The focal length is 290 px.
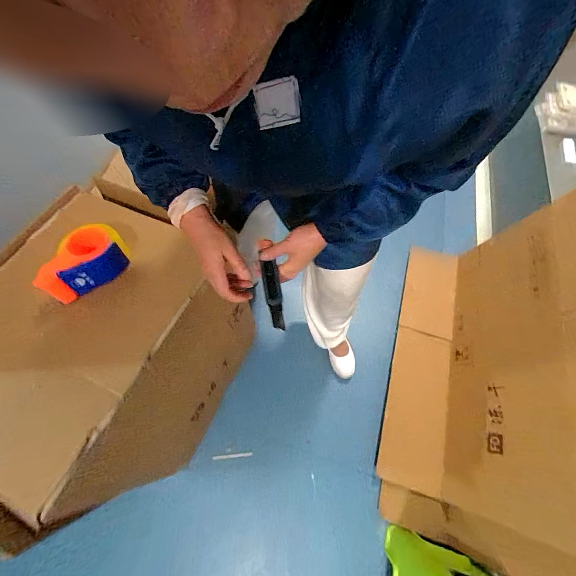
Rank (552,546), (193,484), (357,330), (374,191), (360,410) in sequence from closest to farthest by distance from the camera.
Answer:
(374,191), (552,546), (193,484), (360,410), (357,330)

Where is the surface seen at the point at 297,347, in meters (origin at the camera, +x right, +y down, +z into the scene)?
(0.041, 0.243, 1.169)

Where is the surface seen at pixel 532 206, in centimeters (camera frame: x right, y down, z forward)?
(90.7, -30.1, 106.3)

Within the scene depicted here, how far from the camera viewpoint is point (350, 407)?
3.561 ft

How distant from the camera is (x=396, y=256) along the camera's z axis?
1.34 m

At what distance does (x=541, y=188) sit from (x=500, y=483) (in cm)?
101.3

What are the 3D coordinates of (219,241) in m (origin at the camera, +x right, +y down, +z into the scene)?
(-0.104, -0.071, 0.433)

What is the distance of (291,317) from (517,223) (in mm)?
943

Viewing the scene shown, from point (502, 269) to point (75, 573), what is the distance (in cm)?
168.4

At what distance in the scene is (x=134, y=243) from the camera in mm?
678

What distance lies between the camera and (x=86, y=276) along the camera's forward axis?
22.64 inches

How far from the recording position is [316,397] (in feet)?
3.63

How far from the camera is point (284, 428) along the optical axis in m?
1.06

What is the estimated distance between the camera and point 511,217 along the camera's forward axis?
1.14 metres

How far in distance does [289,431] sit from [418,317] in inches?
27.65

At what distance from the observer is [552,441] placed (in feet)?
2.40

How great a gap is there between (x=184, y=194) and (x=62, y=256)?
306mm

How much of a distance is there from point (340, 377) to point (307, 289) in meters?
0.37

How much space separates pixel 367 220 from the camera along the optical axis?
429 mm

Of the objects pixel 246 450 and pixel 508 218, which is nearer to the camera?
pixel 246 450

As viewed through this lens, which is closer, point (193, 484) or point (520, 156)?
point (193, 484)

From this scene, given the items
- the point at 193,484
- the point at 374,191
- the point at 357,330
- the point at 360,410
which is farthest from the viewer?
the point at 357,330

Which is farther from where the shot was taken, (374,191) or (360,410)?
(360,410)
